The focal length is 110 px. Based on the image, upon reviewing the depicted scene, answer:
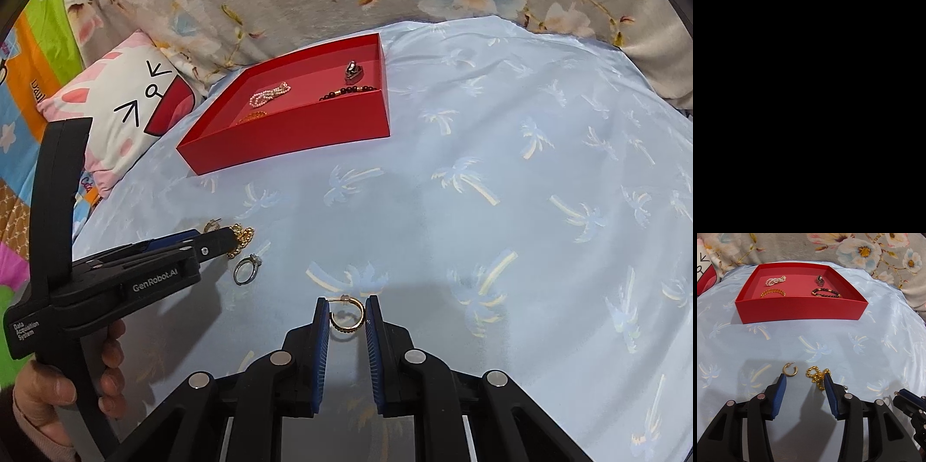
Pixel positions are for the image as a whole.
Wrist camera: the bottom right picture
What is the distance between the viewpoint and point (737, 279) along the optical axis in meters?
0.249

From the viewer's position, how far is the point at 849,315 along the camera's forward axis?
0.672 ft

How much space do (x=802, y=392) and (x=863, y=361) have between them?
0.108m

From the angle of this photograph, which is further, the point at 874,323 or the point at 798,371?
the point at 874,323

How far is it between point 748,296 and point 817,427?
0.844 feet

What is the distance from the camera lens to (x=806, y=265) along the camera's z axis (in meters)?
0.289

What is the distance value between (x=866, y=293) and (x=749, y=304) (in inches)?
14.52

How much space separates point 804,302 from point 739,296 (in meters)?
0.111

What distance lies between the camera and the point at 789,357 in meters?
0.144

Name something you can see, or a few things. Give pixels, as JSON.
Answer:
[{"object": "floral blanket", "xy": [857, 248]}, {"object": "pearl bracelet", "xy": [775, 280]}, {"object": "dark bead bracelet", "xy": [826, 292]}, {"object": "ribbed gold hoop earring", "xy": [789, 371]}, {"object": "gold bracelet", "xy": [772, 291]}, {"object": "tangled gold bead chain", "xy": [816, 376]}]

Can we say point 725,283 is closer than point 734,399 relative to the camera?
No

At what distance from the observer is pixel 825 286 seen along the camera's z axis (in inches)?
11.29

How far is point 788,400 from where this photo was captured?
0.112 meters

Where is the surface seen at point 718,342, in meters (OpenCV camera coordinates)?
(-0.156, -0.009, 0.133)

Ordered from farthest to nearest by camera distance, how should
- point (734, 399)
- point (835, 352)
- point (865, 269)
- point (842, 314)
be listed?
1. point (865, 269)
2. point (842, 314)
3. point (835, 352)
4. point (734, 399)

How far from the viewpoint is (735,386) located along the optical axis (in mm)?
105

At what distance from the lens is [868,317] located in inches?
9.41

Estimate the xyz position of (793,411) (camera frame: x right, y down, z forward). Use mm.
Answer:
(-19, 72, 105)
